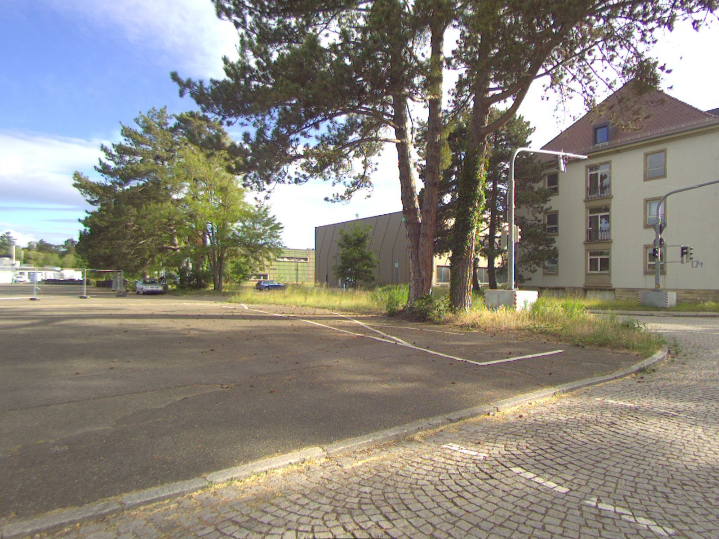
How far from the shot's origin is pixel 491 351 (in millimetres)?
8620

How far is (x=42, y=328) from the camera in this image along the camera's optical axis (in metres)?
9.53

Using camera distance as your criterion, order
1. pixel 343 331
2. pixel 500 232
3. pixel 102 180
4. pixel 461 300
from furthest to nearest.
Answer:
pixel 102 180, pixel 500 232, pixel 461 300, pixel 343 331

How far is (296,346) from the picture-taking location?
8627 millimetres

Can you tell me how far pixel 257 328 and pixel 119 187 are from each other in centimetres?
3948

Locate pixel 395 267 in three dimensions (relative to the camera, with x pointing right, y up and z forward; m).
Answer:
(3.83, 0.21, 47.75)

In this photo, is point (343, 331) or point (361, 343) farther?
point (343, 331)

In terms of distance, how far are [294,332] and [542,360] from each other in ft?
17.5

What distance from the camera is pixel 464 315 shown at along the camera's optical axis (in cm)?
1339

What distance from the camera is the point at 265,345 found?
8.51m

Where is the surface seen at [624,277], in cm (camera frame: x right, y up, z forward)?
(2115, -66, 3565)

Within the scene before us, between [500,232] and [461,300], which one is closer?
[461,300]

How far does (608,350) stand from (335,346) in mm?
5403

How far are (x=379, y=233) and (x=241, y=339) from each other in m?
52.8

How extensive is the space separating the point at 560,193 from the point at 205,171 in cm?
3139

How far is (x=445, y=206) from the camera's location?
39.4 metres

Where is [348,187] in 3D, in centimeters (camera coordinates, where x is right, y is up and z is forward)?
(-48, 357, 2008)

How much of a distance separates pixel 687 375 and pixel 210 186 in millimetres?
44491

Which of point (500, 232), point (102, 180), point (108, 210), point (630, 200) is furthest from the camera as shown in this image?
point (102, 180)

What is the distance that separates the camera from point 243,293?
90.4ft

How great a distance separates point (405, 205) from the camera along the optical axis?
585 inches

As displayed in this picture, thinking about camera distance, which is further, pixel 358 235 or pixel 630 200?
pixel 358 235

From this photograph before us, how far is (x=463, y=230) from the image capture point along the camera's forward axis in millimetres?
14544
